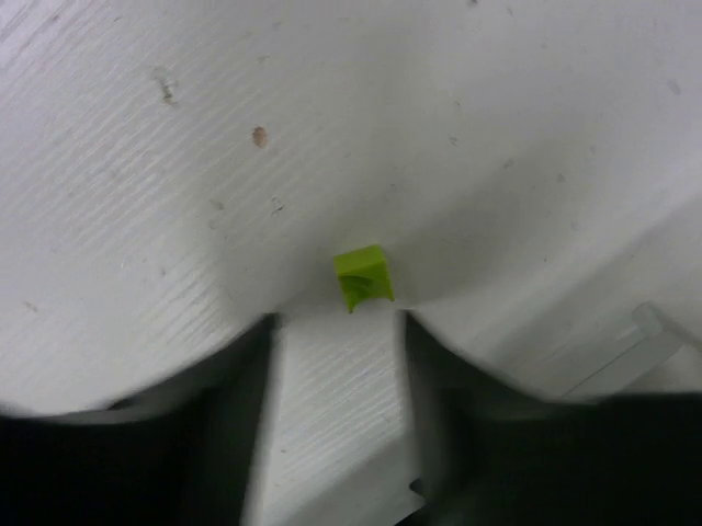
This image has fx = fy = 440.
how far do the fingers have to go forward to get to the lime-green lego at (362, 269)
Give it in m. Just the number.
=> 0.008
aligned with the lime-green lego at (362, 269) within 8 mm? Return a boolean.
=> false
